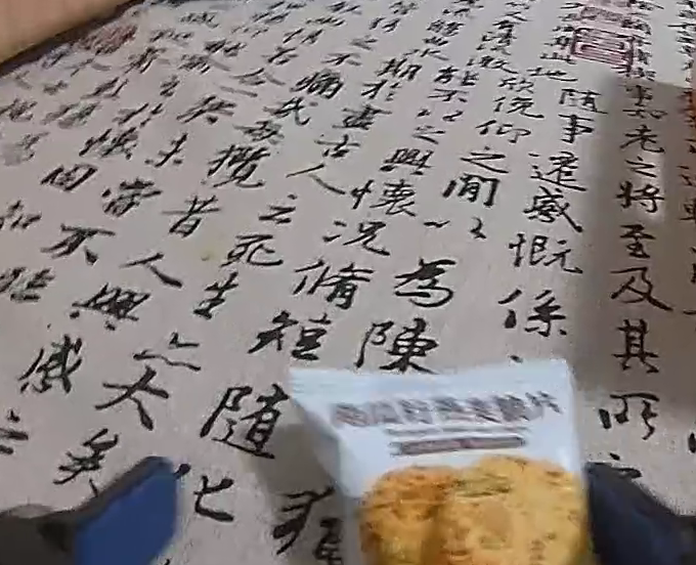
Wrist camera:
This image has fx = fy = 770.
What distance separates the spot at pixel (412,266) from the spot at pixel (362,119) (mm)?
=> 103
What distance separates the spot at pixel (476,83) from the spot at pixel (344,220) (mm)?
=> 133
What distance separates the spot at pixel (243,537) from the spot at pixel (111,348) (mm)?
=> 71
Tell me how far into the scene the spot at pixel (243,537) sits, measured from the camera. [mm]
=> 154
Give the depth of the spot at pixel (344,220) relative to the camera. [mm]
=> 249
Is it the spot at pixel (111,348) or the spot at pixel (412,266) that's farther from the camera?
=> spot at pixel (412,266)
